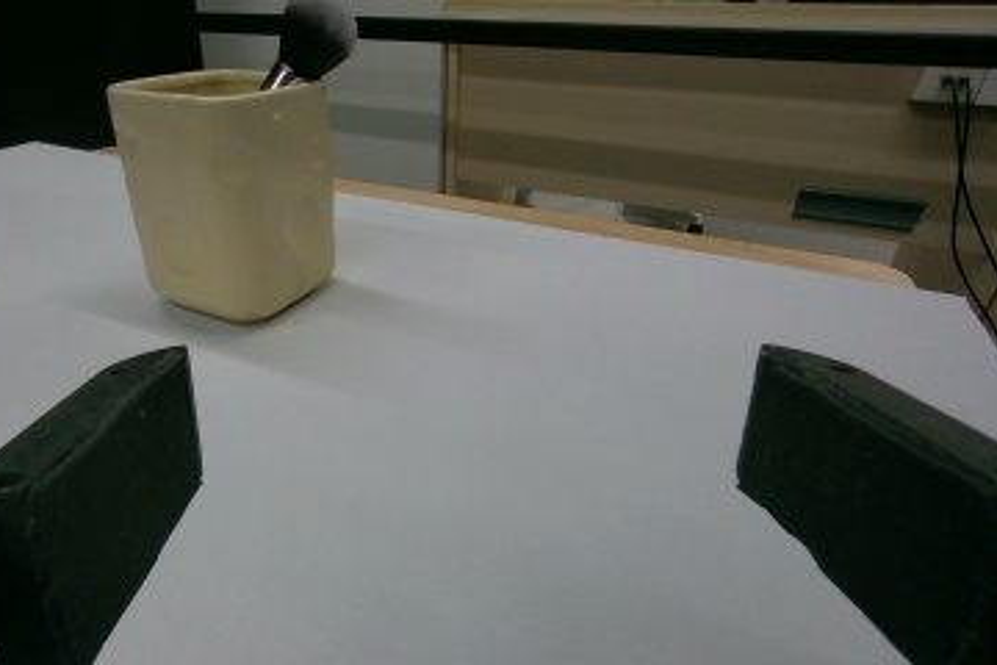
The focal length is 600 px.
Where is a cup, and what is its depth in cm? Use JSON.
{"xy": [225, 145], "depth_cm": 25.1}
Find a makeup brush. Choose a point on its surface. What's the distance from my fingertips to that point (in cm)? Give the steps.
Where the fingertips would meet: pixel (464, 367), depth ≈ 11.2 cm
Makeup brush: pixel (317, 34), depth ≈ 27.1 cm
Forward = object depth − fingertip depth = 27.1 − 11.2 = 15.9 cm
Right of the fingertips ≈ -5.4 cm
Down from the fingertips ≈ -14.1 cm
Total distance = √(forward² + right² + down²) = √(15.9² + (-5.4)² + (-14.1)²) = 21.9 cm
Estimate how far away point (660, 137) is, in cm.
131.2
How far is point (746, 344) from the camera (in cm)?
28.7
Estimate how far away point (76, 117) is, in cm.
156.7
